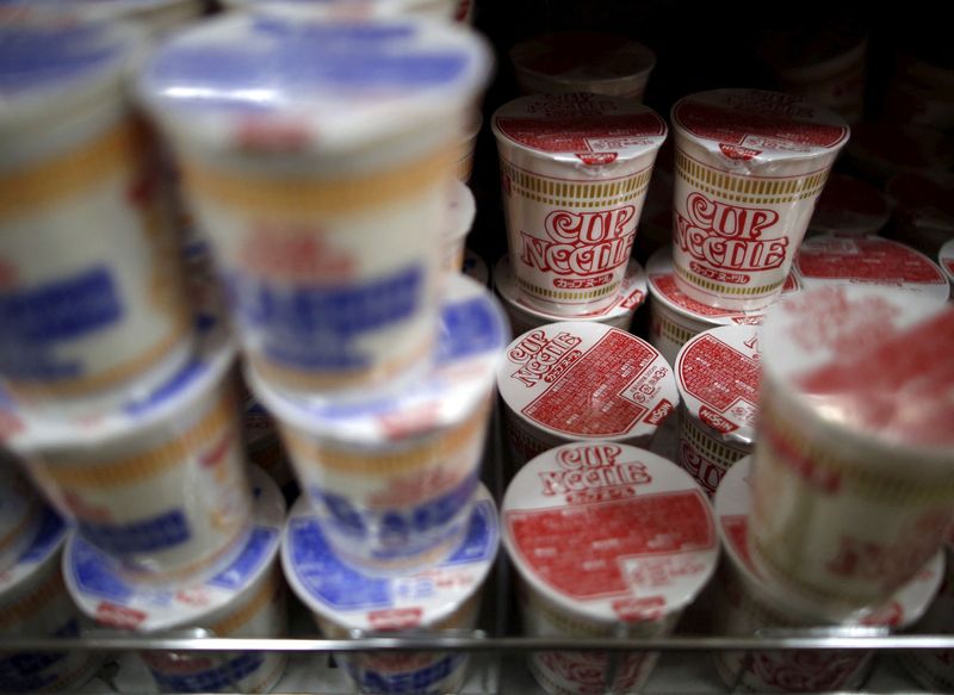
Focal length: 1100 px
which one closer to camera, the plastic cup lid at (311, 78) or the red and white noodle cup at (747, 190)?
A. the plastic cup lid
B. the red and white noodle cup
A. the plastic cup lid
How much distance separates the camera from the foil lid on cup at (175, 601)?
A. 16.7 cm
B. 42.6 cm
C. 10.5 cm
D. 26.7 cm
B. 42.6 cm
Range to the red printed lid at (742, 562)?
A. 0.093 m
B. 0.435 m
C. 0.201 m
B. 0.435 m
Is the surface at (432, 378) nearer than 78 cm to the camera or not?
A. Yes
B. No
A. Yes
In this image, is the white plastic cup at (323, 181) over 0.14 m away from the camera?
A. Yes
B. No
A. Yes
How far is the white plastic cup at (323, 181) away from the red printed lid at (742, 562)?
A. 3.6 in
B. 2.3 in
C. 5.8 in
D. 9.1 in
D. 9.1 in
